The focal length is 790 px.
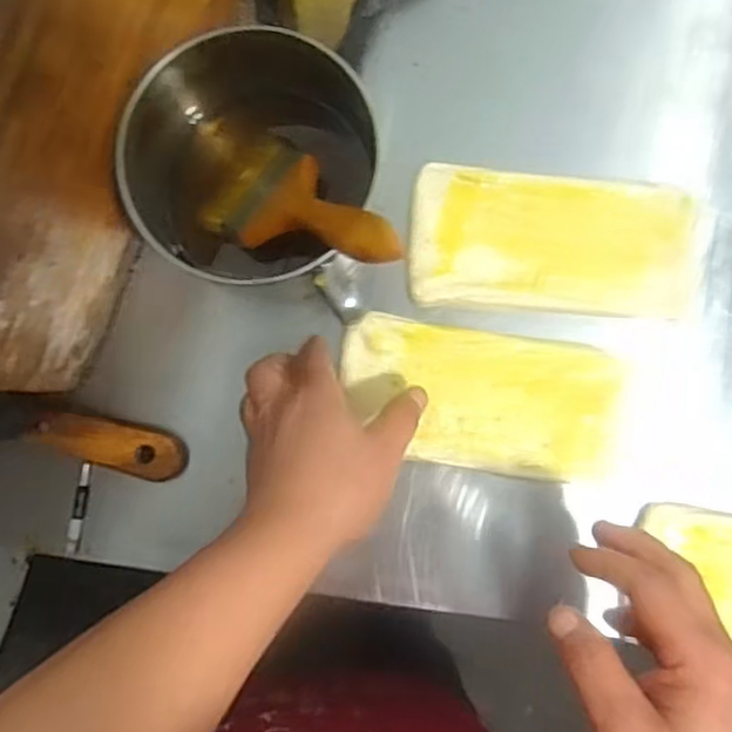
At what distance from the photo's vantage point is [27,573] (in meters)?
1.15

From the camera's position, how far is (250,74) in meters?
0.54

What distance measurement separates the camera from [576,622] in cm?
37.1

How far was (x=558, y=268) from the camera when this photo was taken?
0.51m

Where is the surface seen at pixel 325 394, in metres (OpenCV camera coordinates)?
(-0.022, 0.016, 0.436)

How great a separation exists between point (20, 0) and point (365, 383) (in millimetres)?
285

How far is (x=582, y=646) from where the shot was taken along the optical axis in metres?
0.36

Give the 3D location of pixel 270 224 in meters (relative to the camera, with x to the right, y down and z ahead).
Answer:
(-0.055, -0.081, 0.454)

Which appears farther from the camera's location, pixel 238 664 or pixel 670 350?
pixel 670 350

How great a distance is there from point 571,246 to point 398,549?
225mm

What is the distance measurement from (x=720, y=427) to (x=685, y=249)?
11.9 cm

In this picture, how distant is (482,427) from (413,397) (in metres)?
0.07

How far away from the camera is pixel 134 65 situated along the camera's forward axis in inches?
16.63

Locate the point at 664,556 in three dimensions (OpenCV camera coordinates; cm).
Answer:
(14.8, 9.4, 39.5)

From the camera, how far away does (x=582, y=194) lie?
51.0 cm

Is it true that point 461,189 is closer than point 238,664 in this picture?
No

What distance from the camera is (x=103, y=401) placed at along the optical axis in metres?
0.67

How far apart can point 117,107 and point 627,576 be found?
350 mm

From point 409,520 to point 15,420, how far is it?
10.49 inches

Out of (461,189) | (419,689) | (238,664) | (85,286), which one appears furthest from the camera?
(419,689)

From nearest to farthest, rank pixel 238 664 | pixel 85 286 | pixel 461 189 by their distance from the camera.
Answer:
pixel 238 664 < pixel 85 286 < pixel 461 189

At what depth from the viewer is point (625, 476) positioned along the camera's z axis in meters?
0.53

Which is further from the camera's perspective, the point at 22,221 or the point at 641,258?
the point at 641,258
